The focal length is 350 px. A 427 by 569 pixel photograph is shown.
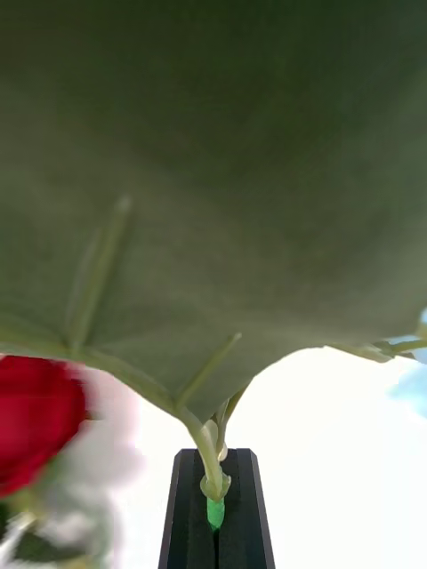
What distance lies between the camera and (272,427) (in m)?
0.21

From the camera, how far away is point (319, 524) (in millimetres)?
203

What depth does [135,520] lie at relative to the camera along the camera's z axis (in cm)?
22.9

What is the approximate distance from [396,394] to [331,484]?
0.07 metres

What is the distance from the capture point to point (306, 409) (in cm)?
20.4

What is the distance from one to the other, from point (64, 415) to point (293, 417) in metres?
0.13

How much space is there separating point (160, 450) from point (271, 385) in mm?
85

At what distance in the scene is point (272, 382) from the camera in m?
0.21

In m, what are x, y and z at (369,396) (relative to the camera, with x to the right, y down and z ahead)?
(0.090, 0.063, 0.196)

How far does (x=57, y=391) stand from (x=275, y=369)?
0.12 metres

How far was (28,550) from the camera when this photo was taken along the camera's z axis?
247mm

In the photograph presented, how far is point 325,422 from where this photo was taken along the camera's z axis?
0.20m

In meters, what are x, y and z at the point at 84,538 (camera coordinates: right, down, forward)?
(-0.085, 0.174, 0.237)

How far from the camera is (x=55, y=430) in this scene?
19.2cm

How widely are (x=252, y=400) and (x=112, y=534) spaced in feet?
0.45

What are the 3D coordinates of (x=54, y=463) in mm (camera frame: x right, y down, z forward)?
(-108, 125, 242)

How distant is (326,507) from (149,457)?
0.367 feet

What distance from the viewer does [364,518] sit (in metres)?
0.20
